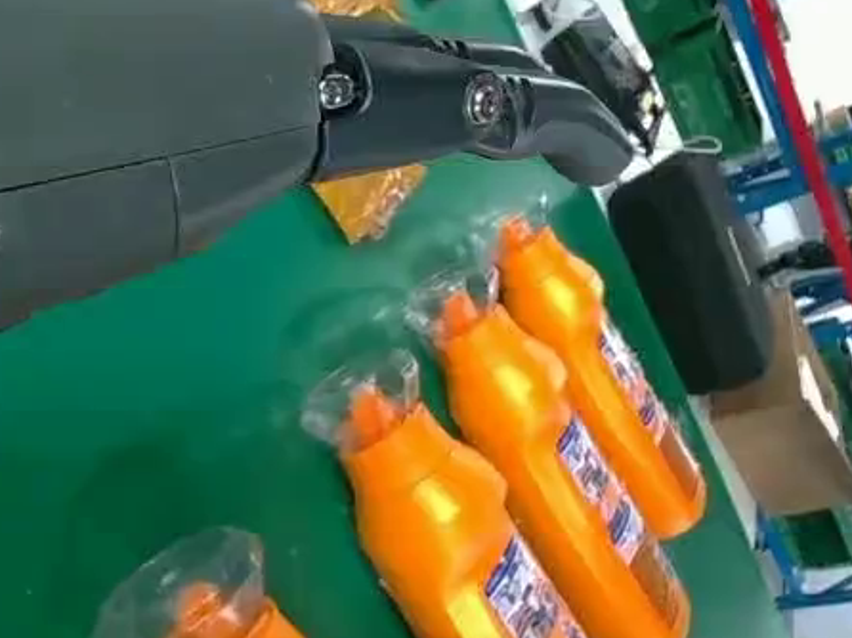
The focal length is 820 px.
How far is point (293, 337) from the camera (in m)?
0.411
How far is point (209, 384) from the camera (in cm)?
36.1
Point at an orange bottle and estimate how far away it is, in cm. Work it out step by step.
Pixel: (553, 283)
Endpoints: (505, 220), (700, 517)
Size in pixels = √((700 − 505)² + (517 − 220)²) = 355 px
Real size ≈ 26.1 cm
Distance from the camera = focal length × real size / size in pixels = 820 × 26.1 / 355 = 60.3 cm
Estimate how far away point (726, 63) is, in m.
1.983
